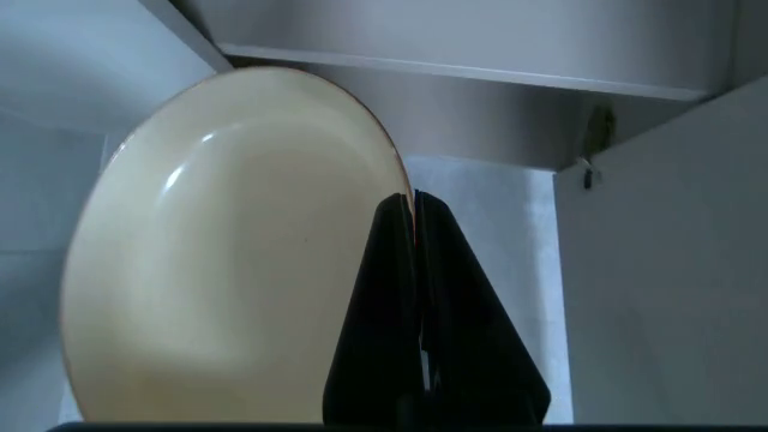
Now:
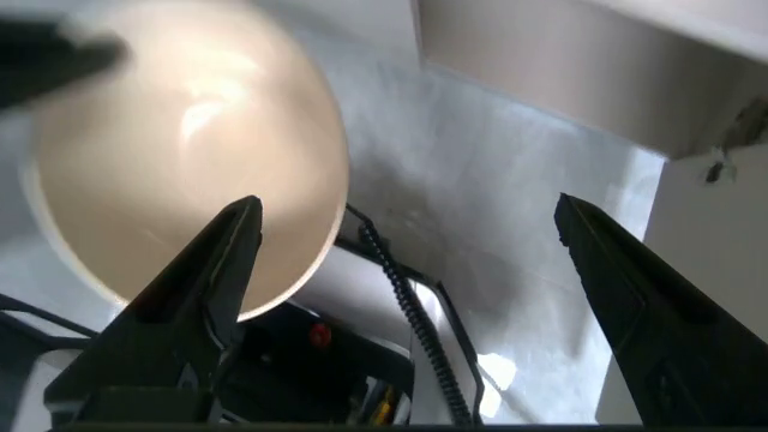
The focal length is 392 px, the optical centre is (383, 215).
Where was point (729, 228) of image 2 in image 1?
[612, 230]
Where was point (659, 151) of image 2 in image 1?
[547, 168]
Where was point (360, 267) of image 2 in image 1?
hidden
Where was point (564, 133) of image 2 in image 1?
[462, 172]
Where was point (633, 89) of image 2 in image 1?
[501, 120]
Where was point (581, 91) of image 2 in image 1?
[457, 134]
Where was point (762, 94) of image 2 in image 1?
[598, 103]
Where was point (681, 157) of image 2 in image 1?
[563, 169]
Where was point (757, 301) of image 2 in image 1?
[652, 298]
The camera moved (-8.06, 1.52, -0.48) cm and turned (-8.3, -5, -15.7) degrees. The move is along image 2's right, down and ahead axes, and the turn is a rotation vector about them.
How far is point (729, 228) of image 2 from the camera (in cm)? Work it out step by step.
Same point in image 1: (612, 230)
Lens distortion: small
With the camera's turn undone = (612, 230) rotated by (8.3, 5, 15.7) degrees = (653, 243)
Disparity in x = 653 − 729 = -76 px
Pixels from centre = 653 − 383 = 270 px
Depth = (focal length × move right − pixels from centre × move ahead) / disparity = (392 × (-8.06) − 270 × (-0.48)) / (-76) = (-3159.52 − (-129.6)) / (-76) = -3029.92 / (-76) = 39.9 cm
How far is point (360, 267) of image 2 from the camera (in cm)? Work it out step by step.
Same point in image 1: hidden, so can't triangulate
Estimated depth ≈ 50.6 cm
